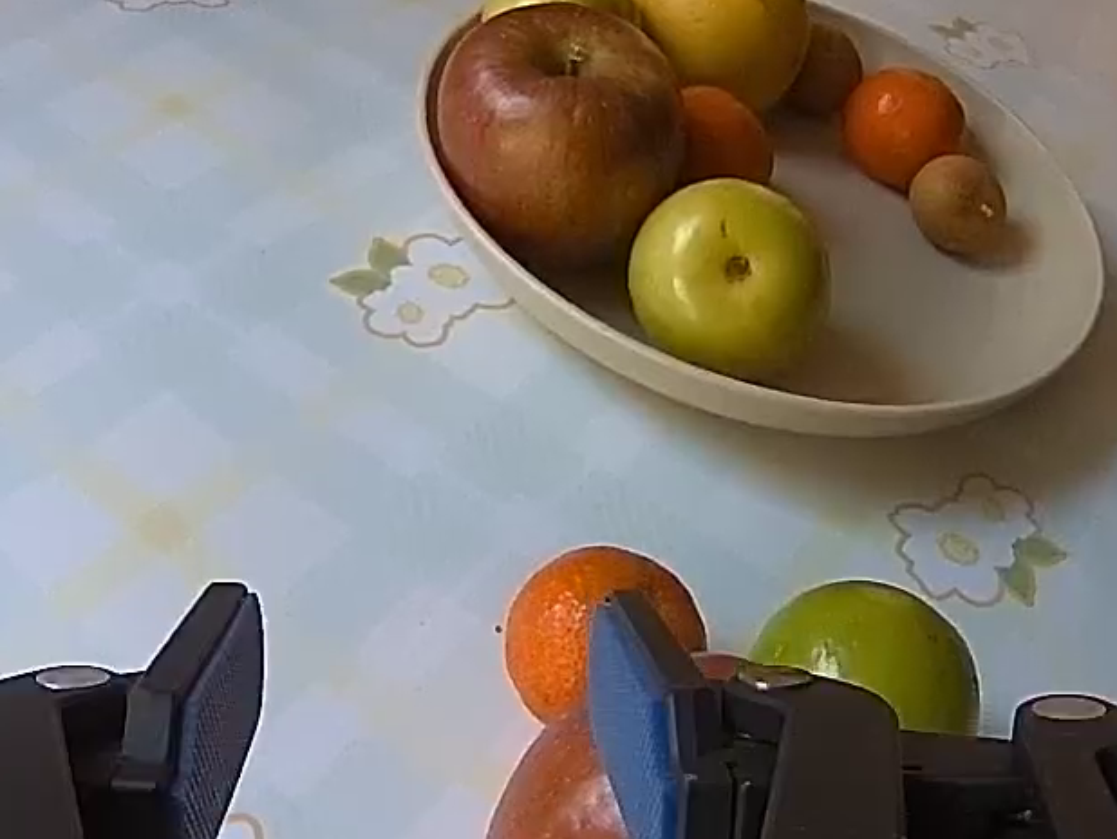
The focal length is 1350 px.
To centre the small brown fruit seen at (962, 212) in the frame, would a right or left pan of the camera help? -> Right.
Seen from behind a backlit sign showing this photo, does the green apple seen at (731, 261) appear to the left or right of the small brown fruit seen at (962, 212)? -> Right.
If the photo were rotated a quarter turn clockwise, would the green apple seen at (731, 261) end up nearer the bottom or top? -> Bottom.
